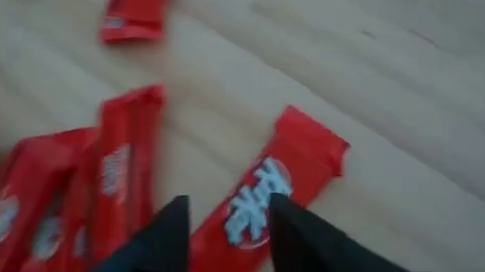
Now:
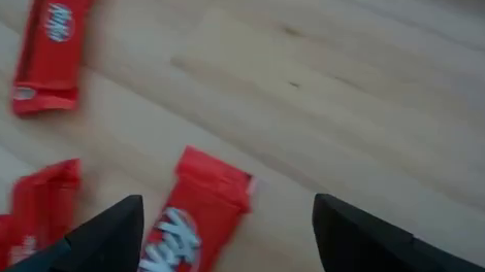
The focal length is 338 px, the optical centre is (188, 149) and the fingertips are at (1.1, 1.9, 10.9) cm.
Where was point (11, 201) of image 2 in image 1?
[99, 118]
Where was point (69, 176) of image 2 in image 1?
[153, 99]
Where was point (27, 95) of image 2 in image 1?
[116, 24]
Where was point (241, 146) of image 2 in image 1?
[317, 91]
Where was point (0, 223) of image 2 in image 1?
[89, 134]
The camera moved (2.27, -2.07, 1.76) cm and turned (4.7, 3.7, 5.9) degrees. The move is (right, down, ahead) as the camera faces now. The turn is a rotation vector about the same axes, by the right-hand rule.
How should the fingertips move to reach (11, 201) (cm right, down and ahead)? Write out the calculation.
Match in image 1: (99, 118)
Lens distortion: small
Without the rotation = (99, 118) rotated by (-4.7, -3.7, -5.9) degrees = (74, 156)
Shift in x = 74 − 11 = 63 px
Pixels from centre = 74 − 188 = -114 px
Depth = (focal length × move right − pixels from centre × move ahead) ÷ shift = (338 × 2.27 − (-114) × 1.76) ÷ 63 = (767.26 − (-200.64)) ÷ 63 = 967.9 ÷ 63 = 15.4 cm
Right of the camera = (x − centre x) × depth ÷ focal length = (11 − 188) × 15.4 ÷ 338 = -8.1 cm
Down from the camera = (y − centre y) × depth ÷ focal length = (201 − 149) × 15.4 ÷ 338 = 2.4 cm
Offset = (right, down, depth) − fingertips = (-8.1, 2.4, 15.4) − (1.1, 1.9, 10.9) = (-9.2, 0.5, 4.5) cm
Between the fingers? no
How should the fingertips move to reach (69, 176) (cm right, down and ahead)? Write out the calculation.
Match in image 1: (153, 99)
Lens distortion: small
Without the rotation = (153, 99) rotated by (-4.7, -3.7, -5.9) degrees = (128, 132)
Shift in x = 128 − 69 = 59 px
Pixels from centre = 128 − 188 = -60 px
Depth = (focal length × move right − pixels from centre × move ahead) ÷ shift = (338 × 2.27 − (-60) × 1.76) ÷ 59 = (767.26 − (-105.6)) ÷ 59 = 872.86 ÷ 59 = 14.8 cm
Right of the camera = (x − centre x) × depth ÷ focal length = (69 − 188) × 14.8 ÷ 338 = -5.2 cm
Down from the camera = (y − centre y) × depth ÷ focal length = (176 − 149) × 14.8 ÷ 338 = 1.2 cm
Offset = (right, down, depth) − fingertips = (-5.2, 1.2, 14.8) − (1.1, 1.9, 10.9) = (-6.3, -0.7, 3.9) cm
Between the fingers? no
